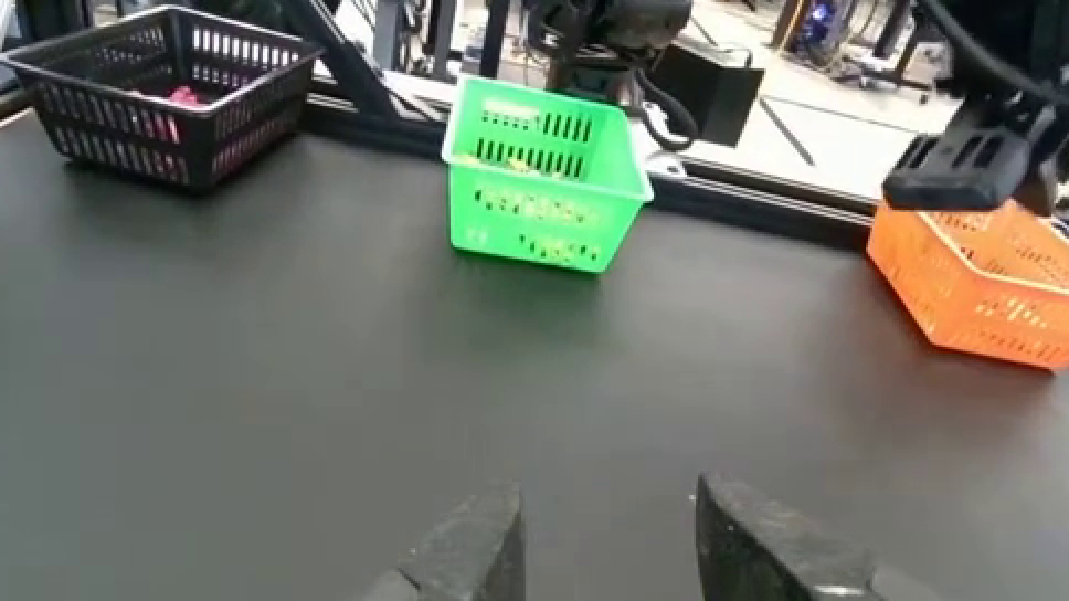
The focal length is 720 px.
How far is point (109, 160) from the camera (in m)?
0.383
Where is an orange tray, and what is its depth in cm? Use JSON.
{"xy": [1012, 299], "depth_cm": 40.1}
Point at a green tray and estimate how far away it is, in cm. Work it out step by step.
Location: (546, 211)
Edges: (443, 159), (652, 195)
Apparent size = sqrt((652 - 443)^2 + (195 - 159)^2) = 212 px
True size: about 11.2 cm
Depth = focal length * true size / apparent size = 720 * 11.2 / 212 = 38.0 cm
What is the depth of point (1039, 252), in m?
0.486
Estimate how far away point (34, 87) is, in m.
0.358
